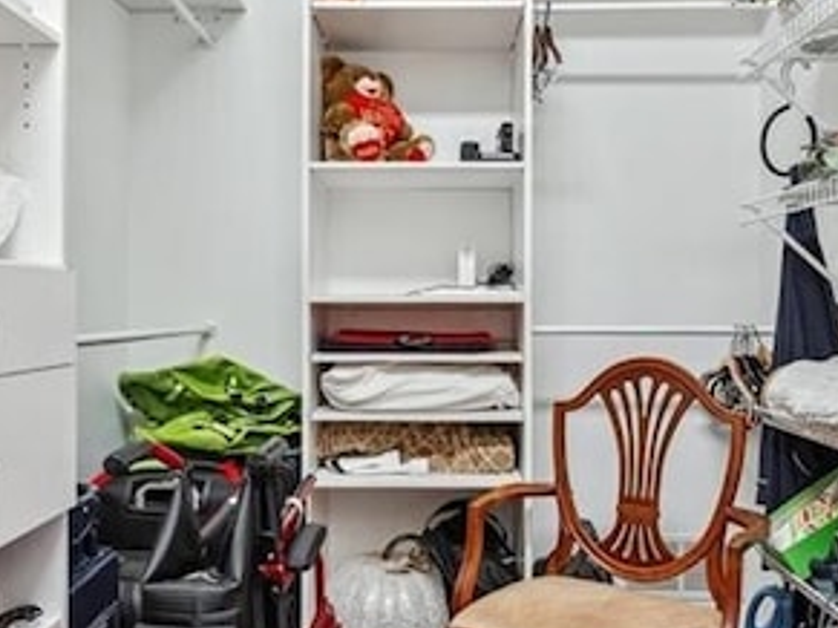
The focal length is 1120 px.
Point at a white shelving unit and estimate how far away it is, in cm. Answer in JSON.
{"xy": [465, 200], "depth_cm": 286.2}
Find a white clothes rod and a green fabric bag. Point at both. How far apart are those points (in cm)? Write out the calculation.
White clothes rod: pixel (649, 329), depth ≈ 282.4 cm
Green fabric bag: pixel (211, 407), depth ≈ 257.0 cm
Difference in the image plane ≈ 107.3 cm
Depth difference = 282.4 - 257.0 = 25.4 cm
Distance = √(difference in the image plane² + depth difference²) = √(107.3² + 25.4²) = 110.3 cm
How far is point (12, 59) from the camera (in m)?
1.635
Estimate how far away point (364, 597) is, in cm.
256.6
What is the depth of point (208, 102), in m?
2.931
